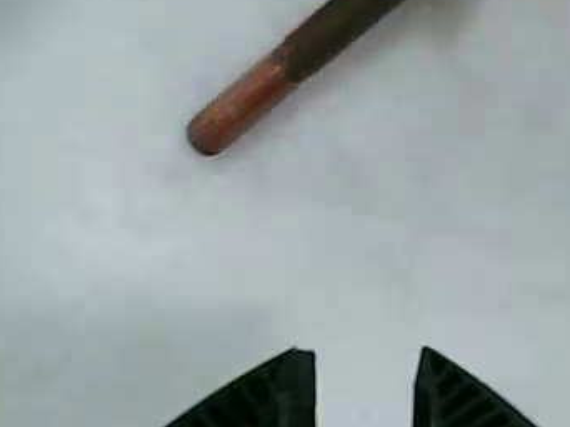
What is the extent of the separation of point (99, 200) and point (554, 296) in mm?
111

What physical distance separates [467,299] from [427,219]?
22mm

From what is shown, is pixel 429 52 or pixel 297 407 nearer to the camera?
pixel 297 407

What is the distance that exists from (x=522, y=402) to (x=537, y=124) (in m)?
0.067

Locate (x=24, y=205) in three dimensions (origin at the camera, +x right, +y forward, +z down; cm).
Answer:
(-6.4, 19.3, -0.2)

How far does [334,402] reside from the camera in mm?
187

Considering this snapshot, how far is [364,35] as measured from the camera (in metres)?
0.167

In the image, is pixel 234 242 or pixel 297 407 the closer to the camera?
pixel 297 407

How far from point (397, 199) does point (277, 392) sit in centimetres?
6.8

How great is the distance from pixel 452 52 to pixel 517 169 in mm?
29

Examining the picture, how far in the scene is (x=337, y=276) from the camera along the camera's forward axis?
17.9 centimetres

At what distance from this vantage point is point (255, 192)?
0.180 metres

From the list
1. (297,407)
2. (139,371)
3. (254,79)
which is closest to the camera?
(297,407)

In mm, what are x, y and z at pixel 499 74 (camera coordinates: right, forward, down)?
(46, 162, -30)

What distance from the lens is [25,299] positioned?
0.651ft

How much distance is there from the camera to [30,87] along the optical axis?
186 mm

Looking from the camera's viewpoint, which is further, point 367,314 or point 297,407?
point 367,314

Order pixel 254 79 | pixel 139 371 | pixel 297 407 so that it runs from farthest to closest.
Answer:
1. pixel 139 371
2. pixel 254 79
3. pixel 297 407

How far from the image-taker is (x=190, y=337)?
0.627 ft

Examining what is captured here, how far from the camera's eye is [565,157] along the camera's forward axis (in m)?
0.162

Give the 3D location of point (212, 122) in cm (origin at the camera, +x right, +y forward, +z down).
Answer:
(-1.6, 16.9, -2.0)

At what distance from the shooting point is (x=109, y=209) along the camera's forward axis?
0.618 ft

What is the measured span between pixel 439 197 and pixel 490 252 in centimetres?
1.8
